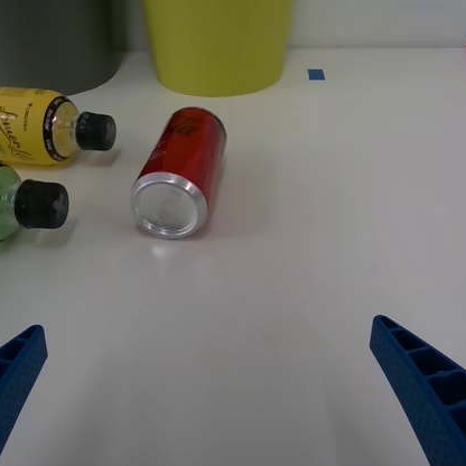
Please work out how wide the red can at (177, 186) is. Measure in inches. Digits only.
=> 1.9
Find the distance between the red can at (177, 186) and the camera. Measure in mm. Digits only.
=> 272
